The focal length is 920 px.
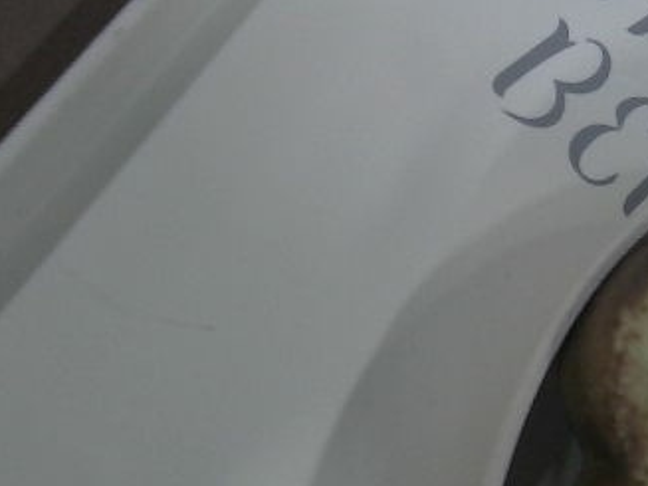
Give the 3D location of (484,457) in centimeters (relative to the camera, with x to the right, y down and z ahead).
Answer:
(3.1, 4.1, 17.4)

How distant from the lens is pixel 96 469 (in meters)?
0.148

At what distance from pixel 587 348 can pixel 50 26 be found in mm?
103

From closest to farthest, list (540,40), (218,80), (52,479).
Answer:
(52,479)
(218,80)
(540,40)

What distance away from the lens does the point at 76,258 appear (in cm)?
15.2

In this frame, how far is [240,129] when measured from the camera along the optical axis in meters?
0.166

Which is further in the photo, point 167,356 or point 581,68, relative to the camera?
point 581,68

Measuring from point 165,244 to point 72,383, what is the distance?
0.027 m

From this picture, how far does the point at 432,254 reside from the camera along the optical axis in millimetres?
176

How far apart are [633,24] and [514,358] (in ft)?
0.276

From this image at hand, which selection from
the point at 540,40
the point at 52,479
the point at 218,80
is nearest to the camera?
the point at 52,479

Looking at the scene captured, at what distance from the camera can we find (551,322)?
0.583ft

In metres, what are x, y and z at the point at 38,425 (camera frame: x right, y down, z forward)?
(-0.044, 0.028, 0.146)

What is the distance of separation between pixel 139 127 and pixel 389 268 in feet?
0.167

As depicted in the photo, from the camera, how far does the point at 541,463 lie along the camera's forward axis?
169mm

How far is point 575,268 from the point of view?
0.190 meters

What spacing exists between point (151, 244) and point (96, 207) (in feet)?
0.035

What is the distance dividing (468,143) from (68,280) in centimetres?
8.1

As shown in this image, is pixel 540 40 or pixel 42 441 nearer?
pixel 42 441

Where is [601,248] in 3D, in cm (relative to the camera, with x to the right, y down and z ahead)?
(5.9, 0.1, 19.2)

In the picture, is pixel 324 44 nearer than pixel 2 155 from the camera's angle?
No

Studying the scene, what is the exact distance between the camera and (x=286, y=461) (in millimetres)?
160

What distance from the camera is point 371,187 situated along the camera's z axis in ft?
0.570
